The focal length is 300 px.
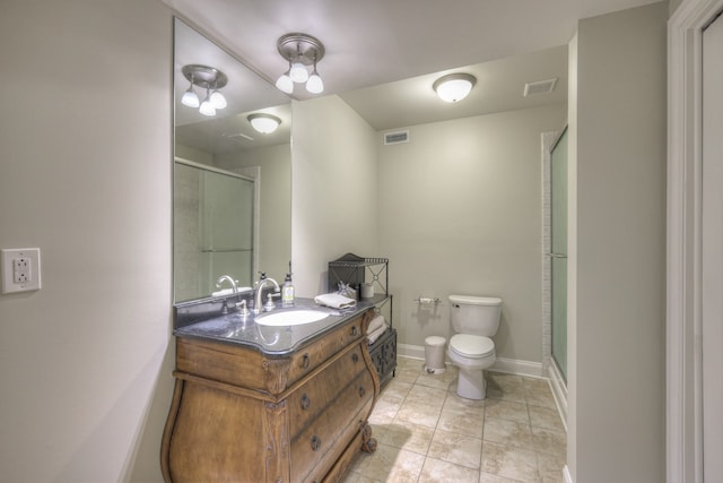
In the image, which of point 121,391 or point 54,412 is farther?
point 121,391

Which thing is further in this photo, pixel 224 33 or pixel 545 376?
pixel 545 376

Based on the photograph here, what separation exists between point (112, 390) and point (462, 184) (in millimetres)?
3018

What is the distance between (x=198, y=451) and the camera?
3.94ft

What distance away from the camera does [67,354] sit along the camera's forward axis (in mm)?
985

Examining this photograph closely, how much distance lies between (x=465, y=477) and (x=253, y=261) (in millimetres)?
1721

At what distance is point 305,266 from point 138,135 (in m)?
1.29

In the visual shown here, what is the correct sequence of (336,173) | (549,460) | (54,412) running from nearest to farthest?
(54,412) → (549,460) → (336,173)

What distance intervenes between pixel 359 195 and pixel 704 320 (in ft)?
8.16

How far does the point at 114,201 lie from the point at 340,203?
178cm

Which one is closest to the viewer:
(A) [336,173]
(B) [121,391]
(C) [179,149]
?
(B) [121,391]

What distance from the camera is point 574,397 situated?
1.44 meters

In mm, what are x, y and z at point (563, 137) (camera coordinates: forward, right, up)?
(2307, 1550, 799)

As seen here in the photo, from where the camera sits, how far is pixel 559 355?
2.52 metres

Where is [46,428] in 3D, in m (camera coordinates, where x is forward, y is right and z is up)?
(0.94, -0.99, -0.58)

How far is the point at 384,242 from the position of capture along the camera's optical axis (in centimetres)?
344

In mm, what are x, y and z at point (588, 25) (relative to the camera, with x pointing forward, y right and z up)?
(1365, 1031, 982)

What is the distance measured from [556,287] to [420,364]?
150 cm

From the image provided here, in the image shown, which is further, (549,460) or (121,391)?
(549,460)

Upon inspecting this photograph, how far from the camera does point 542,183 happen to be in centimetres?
282

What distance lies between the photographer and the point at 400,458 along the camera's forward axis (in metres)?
1.80

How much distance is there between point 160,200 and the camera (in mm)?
1279

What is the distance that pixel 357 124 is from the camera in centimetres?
303
